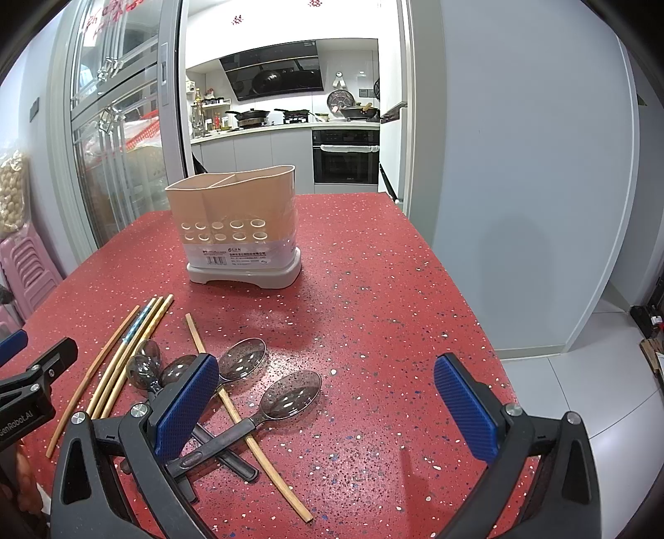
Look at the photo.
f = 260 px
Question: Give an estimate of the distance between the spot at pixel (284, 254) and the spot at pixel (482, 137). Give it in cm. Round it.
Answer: About 51 cm

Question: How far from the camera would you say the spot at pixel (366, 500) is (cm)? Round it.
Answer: About 11 cm

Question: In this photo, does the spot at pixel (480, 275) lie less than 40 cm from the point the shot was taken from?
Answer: No

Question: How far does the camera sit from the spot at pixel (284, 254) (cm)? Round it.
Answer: About 29 cm

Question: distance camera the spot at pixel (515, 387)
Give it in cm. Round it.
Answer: About 72 cm

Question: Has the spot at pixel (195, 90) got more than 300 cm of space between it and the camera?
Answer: No

